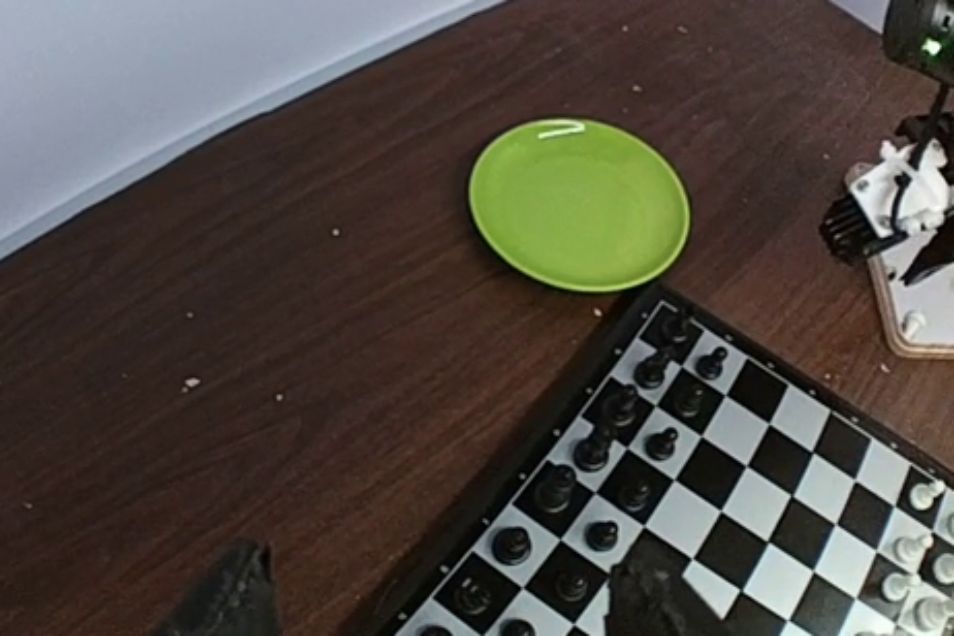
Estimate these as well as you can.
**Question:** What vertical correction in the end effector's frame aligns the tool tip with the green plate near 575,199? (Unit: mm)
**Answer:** Down 96mm.

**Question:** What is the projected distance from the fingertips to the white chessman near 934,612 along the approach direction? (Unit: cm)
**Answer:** Around 9.9cm.

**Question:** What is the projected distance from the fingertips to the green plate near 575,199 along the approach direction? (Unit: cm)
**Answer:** Around 37.6cm.

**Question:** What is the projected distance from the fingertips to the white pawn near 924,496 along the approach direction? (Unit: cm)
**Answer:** Around 16.1cm.

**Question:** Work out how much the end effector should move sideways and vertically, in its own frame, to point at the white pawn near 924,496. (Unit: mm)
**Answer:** Right 282mm, then down 191mm.

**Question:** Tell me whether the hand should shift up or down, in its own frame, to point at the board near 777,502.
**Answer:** Down.

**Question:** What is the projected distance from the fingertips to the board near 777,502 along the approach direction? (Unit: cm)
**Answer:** Around 17.4cm.

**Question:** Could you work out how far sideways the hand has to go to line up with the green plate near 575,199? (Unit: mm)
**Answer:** Right 91mm.

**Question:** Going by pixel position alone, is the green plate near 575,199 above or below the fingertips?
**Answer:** Above.

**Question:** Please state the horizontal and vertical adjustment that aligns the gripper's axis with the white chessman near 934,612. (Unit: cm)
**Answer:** Right 27.1cm, then down 22.1cm.

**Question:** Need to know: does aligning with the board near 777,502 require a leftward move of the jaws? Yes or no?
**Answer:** No.

